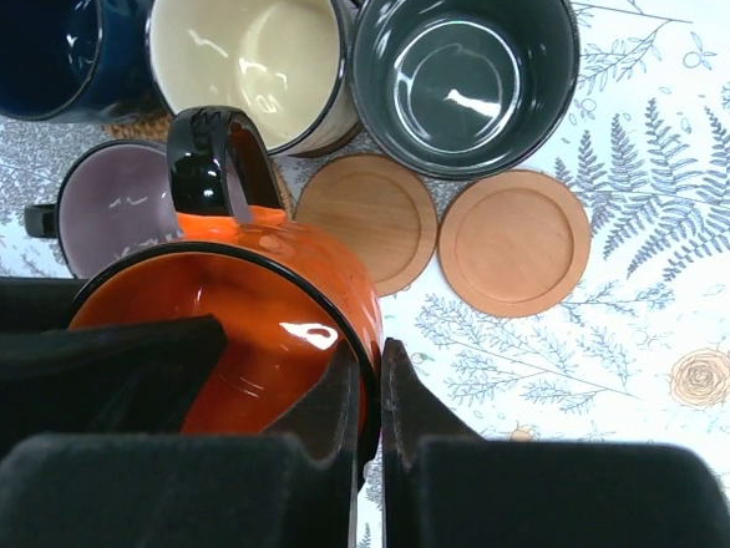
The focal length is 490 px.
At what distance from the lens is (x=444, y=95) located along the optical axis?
27.4cm

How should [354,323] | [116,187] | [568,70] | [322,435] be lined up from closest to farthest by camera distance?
[322,435], [354,323], [568,70], [116,187]

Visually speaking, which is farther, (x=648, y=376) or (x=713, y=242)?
(x=648, y=376)

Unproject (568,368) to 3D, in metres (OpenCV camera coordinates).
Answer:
(0.132, 0.061, 0.311)

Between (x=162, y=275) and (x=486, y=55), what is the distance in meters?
0.210

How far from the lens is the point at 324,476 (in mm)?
43

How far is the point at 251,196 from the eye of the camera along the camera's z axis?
0.171 meters

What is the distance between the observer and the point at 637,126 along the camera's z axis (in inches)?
10.70

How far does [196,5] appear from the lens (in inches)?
8.81

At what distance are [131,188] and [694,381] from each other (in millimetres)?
360

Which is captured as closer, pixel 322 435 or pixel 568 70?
pixel 322 435

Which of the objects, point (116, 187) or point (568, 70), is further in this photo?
point (116, 187)

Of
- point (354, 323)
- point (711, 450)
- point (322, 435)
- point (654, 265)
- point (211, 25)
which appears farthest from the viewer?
point (711, 450)

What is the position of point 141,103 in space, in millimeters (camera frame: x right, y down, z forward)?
(-120, -91, 267)

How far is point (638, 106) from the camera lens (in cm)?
26.9

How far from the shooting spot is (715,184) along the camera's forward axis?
0.272 m

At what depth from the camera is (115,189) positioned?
265mm

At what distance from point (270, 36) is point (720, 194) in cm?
27.3

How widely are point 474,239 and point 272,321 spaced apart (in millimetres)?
160

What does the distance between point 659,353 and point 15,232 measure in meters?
0.446

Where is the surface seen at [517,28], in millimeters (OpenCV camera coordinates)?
(76, -123, 245)

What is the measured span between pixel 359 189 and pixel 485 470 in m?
0.276

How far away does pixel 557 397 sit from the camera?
12.47 inches
